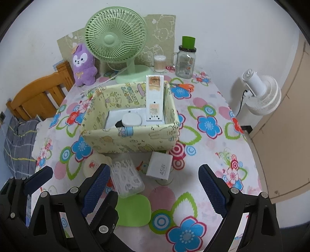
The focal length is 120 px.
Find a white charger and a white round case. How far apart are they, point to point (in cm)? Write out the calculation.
White charger: at (160, 166), depth ~ 23.8 cm
White round case: at (132, 119), depth ~ 31.0 cm
Offset in the image plane ~ 12.4 cm
Depth offset = 31.0 - 23.8 = 7.2 cm
Distance = sqrt(offset in the image plane**2 + depth offset**2) = sqrt(12.4**2 + 7.2**2) = 14.3 cm
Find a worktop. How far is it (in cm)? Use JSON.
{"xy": [211, 147], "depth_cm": 28.5}
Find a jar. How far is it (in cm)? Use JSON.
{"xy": [185, 62], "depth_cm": 40.5}
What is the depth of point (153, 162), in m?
0.244
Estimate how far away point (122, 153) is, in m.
0.283
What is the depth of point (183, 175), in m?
0.249
